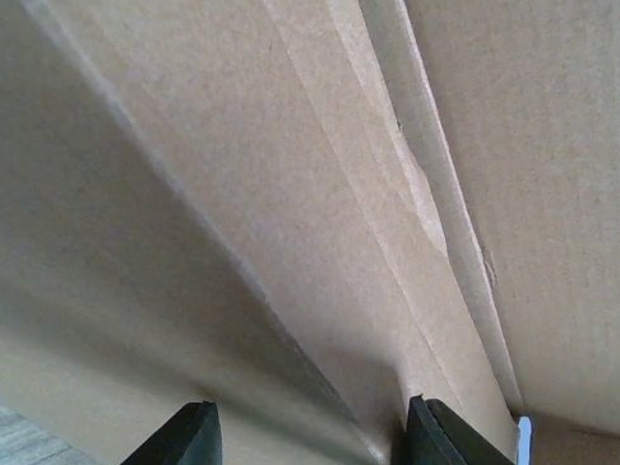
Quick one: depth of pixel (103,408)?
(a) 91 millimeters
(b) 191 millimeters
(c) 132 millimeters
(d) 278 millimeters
(c)
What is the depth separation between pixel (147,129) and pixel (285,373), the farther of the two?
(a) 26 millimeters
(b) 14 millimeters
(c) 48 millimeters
(a)
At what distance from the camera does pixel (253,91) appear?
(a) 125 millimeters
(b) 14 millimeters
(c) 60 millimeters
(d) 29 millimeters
(c)
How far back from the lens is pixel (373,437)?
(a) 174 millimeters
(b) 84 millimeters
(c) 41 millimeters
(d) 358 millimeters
(b)
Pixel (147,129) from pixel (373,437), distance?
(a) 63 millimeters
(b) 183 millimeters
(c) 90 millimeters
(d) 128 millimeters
(a)
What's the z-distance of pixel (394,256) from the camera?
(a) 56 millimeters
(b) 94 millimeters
(b)
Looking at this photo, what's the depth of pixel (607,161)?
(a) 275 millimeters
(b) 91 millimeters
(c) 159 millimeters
(b)
